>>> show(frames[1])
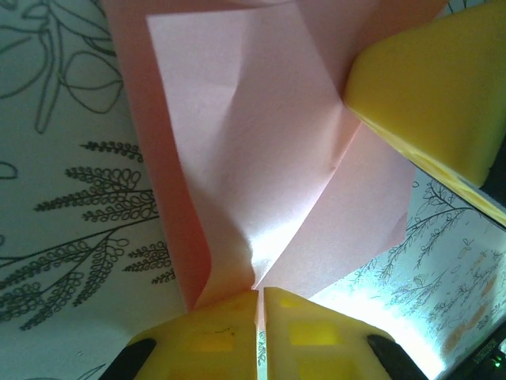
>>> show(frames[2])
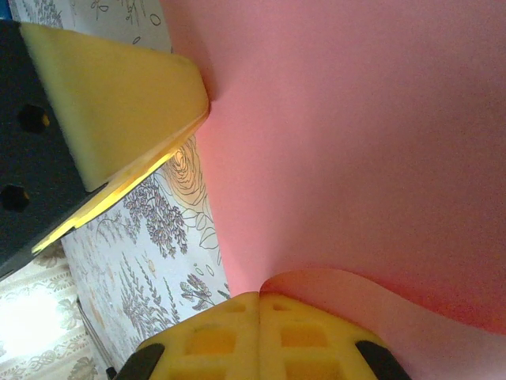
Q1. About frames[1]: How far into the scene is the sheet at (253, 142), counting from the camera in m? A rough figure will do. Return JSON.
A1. {"value_m": 0.07}

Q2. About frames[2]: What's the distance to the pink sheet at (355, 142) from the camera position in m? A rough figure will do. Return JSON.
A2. {"value_m": 0.06}

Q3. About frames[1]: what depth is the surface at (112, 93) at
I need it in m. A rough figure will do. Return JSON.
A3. {"value_m": 0.05}

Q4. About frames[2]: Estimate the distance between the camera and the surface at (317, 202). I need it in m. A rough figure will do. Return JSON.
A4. {"value_m": 0.07}

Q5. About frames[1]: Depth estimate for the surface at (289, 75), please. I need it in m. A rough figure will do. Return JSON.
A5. {"value_m": 0.07}

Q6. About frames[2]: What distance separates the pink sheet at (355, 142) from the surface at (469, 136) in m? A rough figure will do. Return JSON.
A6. {"value_m": 0.02}

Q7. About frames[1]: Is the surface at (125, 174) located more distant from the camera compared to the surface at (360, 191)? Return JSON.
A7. {"value": false}

